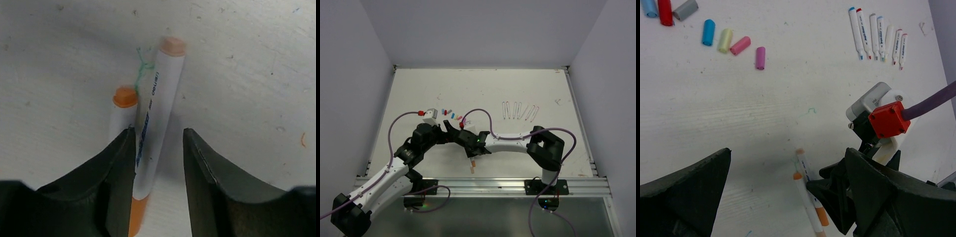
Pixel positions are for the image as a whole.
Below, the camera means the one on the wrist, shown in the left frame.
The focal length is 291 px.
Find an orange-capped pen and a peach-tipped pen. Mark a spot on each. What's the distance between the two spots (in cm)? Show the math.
Orange-capped pen: pixel (124, 110), depth ~ 15.4 cm
Peach-tipped pen: pixel (157, 102), depth ~ 15.3 cm
Offset in the image plane ~ 1.8 cm
Depth offset = 15.4 - 15.3 = 0.1 cm
Total distance = sqrt(offset in the image plane**2 + depth offset**2) = sqrt(1.8**2 + 0.1**2) = 1.8 cm
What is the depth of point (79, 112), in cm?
15.9
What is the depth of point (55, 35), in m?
0.144
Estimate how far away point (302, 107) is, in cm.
15.4
